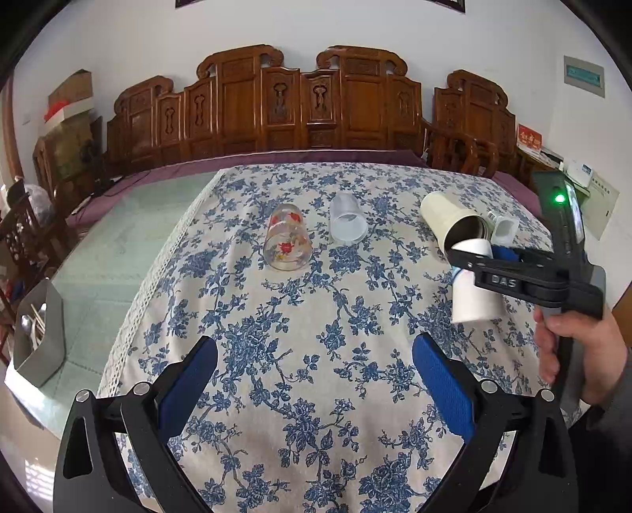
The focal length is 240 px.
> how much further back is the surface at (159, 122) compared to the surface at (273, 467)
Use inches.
37.3 inches
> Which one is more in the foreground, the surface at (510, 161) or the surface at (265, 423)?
The surface at (265, 423)
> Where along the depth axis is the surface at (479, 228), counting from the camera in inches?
13.2 inches
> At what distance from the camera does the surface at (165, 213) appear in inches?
19.8 inches
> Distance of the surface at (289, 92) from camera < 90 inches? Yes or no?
Yes
